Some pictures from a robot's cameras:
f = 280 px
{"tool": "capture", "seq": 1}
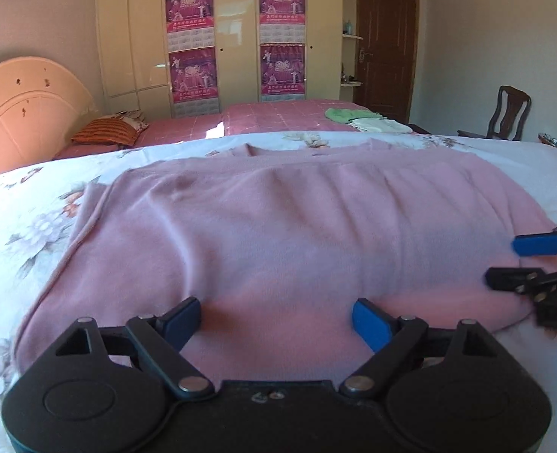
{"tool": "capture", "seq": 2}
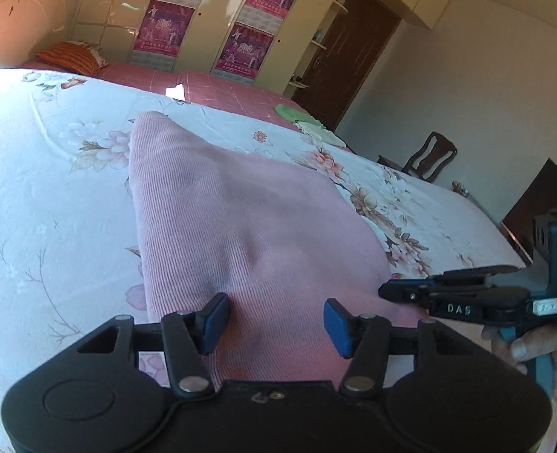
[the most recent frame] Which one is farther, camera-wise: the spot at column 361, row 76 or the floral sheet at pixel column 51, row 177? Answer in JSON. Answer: {"estimate": "spot at column 361, row 76"}
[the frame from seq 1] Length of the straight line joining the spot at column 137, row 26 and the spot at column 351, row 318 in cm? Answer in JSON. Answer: {"estimate_cm": 245.2}
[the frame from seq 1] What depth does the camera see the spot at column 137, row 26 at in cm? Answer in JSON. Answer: {"estimate_cm": 157.8}
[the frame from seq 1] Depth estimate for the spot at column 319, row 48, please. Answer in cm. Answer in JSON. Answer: {"estimate_cm": 203.3}
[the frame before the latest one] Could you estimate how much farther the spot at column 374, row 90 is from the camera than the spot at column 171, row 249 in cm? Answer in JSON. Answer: {"estimate_cm": 255.3}
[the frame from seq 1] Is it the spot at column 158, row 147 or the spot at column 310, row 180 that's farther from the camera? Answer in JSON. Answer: {"estimate": "spot at column 158, row 147"}
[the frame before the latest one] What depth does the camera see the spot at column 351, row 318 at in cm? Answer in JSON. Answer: {"estimate_cm": 14.5}
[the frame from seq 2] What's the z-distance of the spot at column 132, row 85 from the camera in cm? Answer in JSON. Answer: {"estimate_cm": 118.0}
